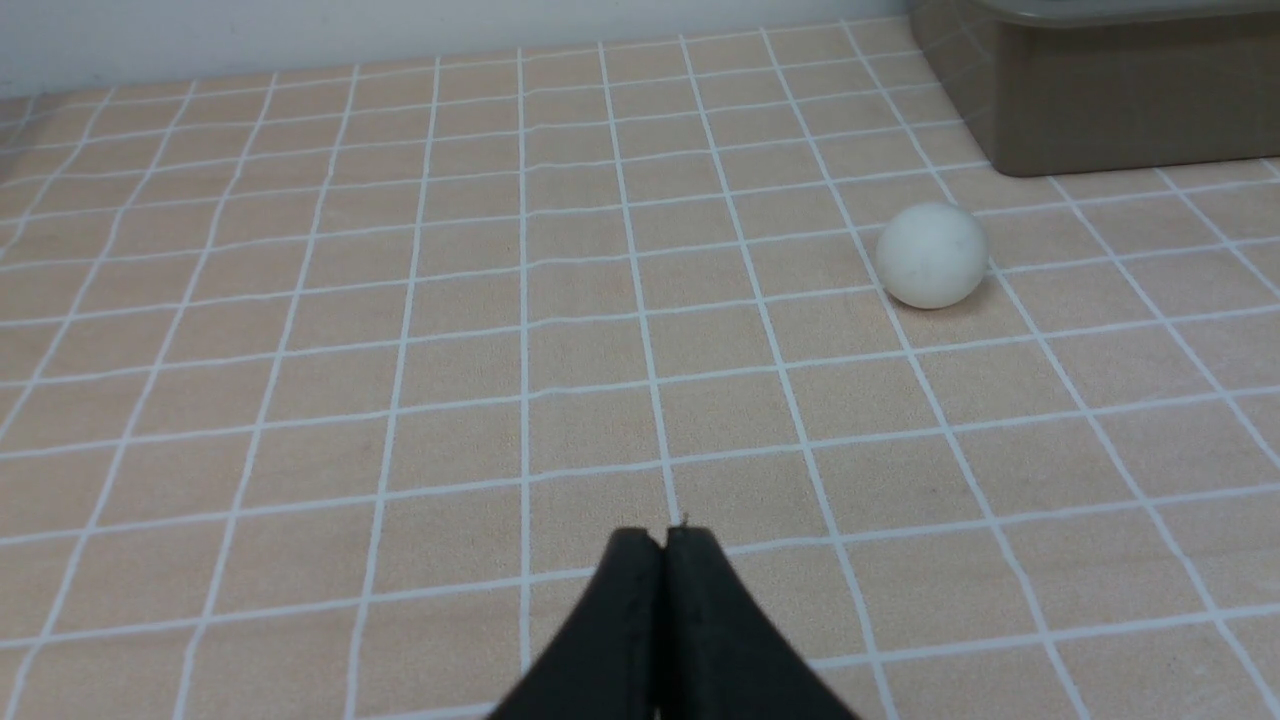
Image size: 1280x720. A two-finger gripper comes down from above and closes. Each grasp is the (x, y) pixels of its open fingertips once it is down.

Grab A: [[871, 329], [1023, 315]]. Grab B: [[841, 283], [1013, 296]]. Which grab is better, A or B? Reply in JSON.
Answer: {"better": "B", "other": "slips"}

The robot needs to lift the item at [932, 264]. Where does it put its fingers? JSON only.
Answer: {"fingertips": [[844, 284], [1009, 282]]}

